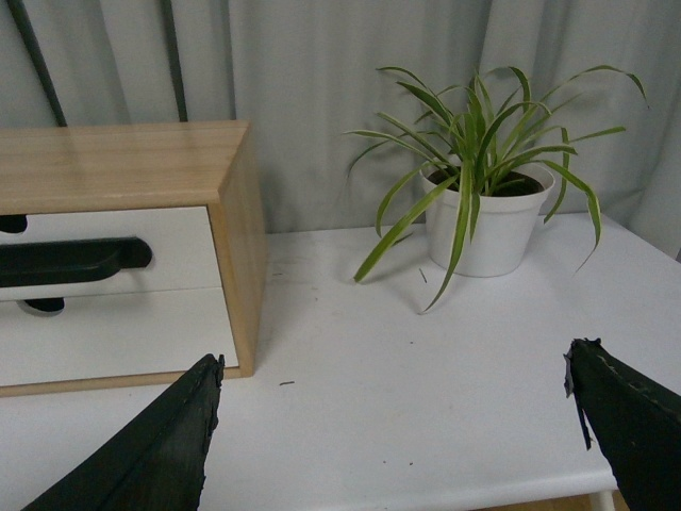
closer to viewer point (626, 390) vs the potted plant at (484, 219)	Point (626, 390).
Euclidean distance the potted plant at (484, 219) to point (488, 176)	7.2 cm.
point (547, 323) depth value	51.3 cm.
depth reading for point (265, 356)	48.1 cm.
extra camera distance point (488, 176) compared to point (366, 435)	19.1 cm.
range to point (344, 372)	45.7 cm.
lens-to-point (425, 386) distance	43.4 cm.
